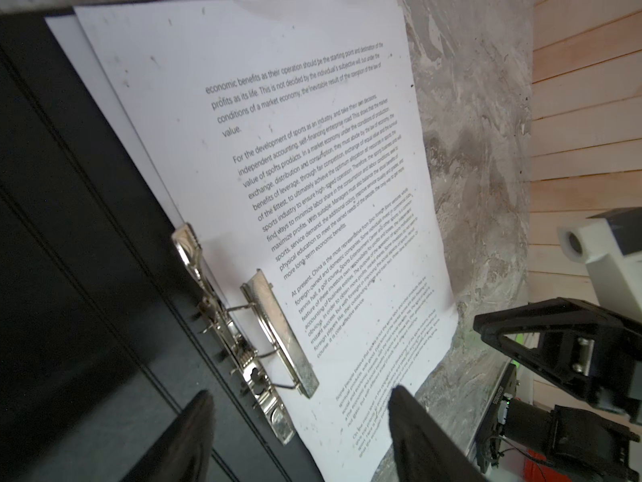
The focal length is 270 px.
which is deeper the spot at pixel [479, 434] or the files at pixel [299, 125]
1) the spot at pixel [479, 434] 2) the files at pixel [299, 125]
1) the spot at pixel [479, 434]
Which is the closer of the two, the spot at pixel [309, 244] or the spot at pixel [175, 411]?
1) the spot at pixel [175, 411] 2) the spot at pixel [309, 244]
1) the spot at pixel [175, 411]
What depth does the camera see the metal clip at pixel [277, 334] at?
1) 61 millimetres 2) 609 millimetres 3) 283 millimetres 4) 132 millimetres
4) 132 millimetres
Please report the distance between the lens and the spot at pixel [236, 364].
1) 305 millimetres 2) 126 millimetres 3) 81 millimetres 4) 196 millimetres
2) 126 millimetres
